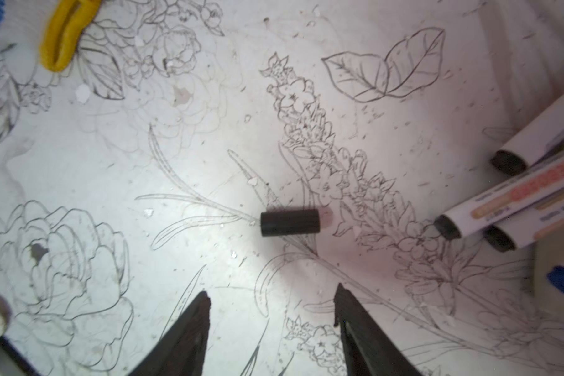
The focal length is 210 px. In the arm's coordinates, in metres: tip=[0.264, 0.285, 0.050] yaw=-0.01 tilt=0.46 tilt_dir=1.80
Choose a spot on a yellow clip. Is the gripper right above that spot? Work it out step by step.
Yellow clip: pixel (65, 33)
Where the gripper would land: (277, 266)
Offset right in the image ≈ -0.135 m
Offset up in the image ≈ 0.141 m
Image right, in the arm's axes = (cos(yaw), sin(yaw)) = (cos(-0.01), sin(-0.01)) = (1.000, -0.010)
Image up, in the arm's axes = (-sin(yaw), cos(yaw)) = (0.010, 1.000)
Move = offset right × image right + offset up × image up = -0.135 × (1.000, -0.010) + 0.141 × (0.010, 1.000) = (-0.134, 0.142) m
New position = tip + move = (0.264, 0.285) + (-0.134, 0.142) = (0.130, 0.427) m
Length of the move = √((-0.134)² + 0.142²) = 0.195 m
Lined up (within 0.02 m)? 0.195 ≥ 0.02, so no
